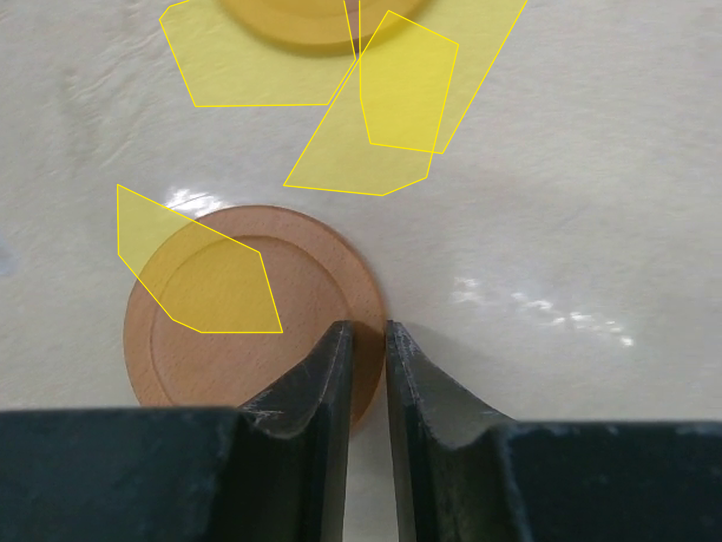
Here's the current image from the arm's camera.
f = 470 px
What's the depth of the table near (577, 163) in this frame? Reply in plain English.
Looking through the camera, the table near (577, 163) is about 15.2 cm away.
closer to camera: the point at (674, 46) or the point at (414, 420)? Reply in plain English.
Between the point at (674, 46) and the point at (414, 420), the lens is nearest to the point at (414, 420).
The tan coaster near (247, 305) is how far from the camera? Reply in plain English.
Seen from the camera, the tan coaster near (247, 305) lies at a depth of 15.7 cm.
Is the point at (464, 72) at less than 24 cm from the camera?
Yes.
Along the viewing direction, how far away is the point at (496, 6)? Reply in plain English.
The depth at the point at (496, 6) is 15.4 cm.
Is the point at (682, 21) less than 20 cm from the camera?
Yes.
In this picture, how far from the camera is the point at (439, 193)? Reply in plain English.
From the lens, the point at (439, 193) is about 15.6 cm away.
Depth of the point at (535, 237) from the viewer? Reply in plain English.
The point at (535, 237) is at a depth of 15.3 cm.
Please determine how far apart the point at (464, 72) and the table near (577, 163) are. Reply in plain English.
A string stretched from the point at (464, 72) to the table near (577, 163) would measure 4.8 cm.
